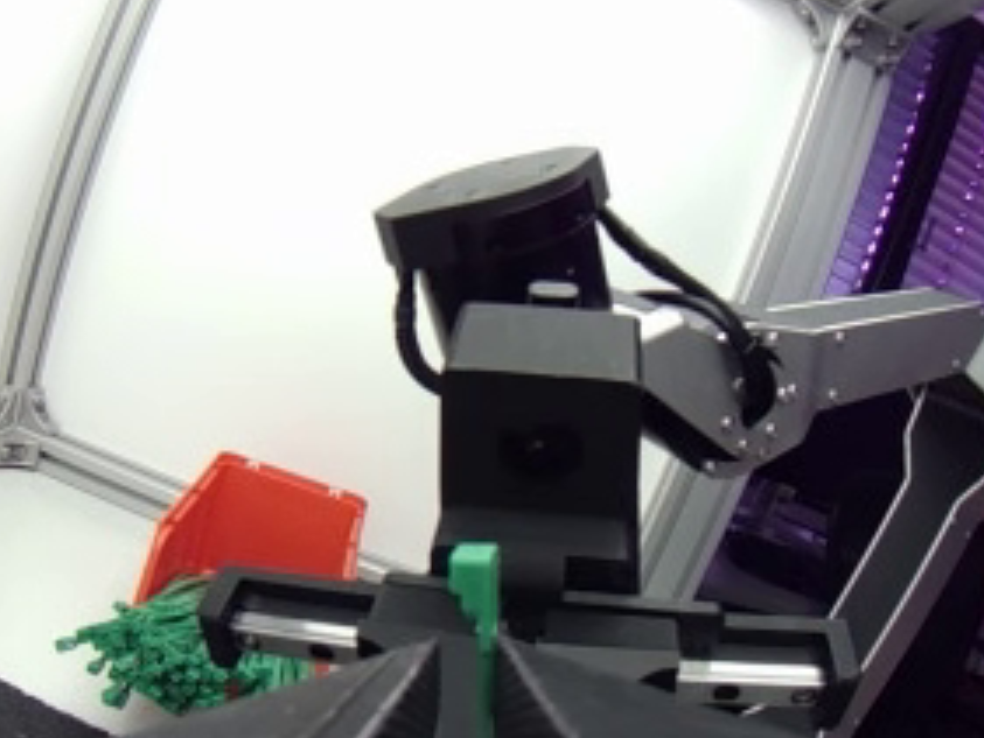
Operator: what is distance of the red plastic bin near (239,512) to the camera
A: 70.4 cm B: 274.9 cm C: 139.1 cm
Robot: A: 70.4 cm
